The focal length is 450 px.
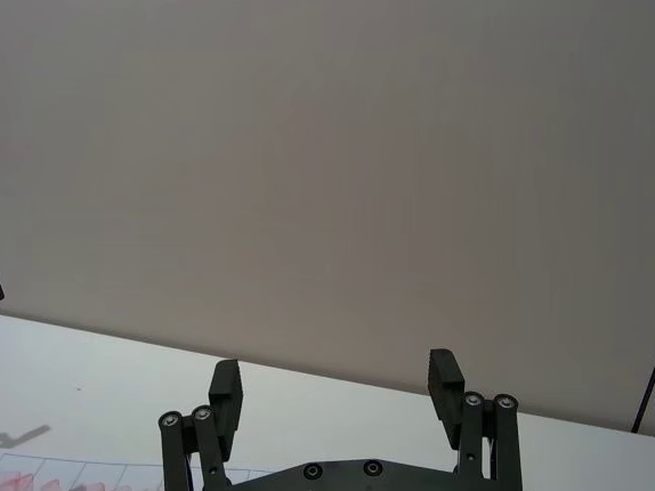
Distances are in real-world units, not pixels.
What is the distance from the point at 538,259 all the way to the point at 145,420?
14.30 inches

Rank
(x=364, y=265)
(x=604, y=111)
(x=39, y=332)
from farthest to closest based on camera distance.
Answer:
(x=39, y=332)
(x=364, y=265)
(x=604, y=111)

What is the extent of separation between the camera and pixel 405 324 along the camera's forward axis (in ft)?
1.38

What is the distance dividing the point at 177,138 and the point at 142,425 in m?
0.26

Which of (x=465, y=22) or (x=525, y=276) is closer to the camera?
(x=465, y=22)

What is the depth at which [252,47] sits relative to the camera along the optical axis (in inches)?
14.03

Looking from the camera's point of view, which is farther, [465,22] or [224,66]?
[224,66]

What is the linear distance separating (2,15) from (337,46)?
31.6 centimetres

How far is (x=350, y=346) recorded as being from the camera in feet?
1.47

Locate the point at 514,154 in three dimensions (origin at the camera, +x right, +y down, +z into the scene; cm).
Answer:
(13.8, -6.7, 33.4)

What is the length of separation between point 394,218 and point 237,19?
20.1cm

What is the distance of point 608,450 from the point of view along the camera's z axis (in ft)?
1.23

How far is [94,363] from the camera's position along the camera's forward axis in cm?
46.1

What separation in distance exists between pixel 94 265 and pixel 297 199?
267mm

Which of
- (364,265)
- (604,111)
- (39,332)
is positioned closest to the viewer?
(604,111)

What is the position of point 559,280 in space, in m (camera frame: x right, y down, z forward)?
(0.187, 0.028, 0.363)

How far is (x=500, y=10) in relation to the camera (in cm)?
30.1

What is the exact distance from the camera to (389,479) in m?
0.10

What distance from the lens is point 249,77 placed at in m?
0.37

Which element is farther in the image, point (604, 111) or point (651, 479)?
point (651, 479)

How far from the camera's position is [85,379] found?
439 mm

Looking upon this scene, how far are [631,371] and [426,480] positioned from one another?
369 millimetres

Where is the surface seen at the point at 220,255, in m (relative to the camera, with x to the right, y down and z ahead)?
(-0.106, 0.010, 0.447)
